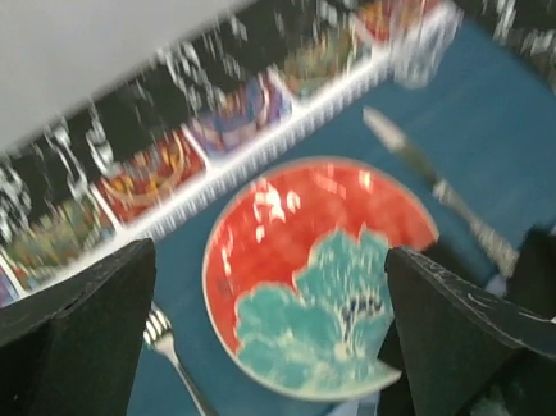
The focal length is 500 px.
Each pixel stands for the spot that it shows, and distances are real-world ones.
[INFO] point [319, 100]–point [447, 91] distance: 137 mm.
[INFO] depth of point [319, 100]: 543 mm.
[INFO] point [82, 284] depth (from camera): 106 mm.
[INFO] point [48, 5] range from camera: 458 mm.
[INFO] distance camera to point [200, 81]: 572 mm.
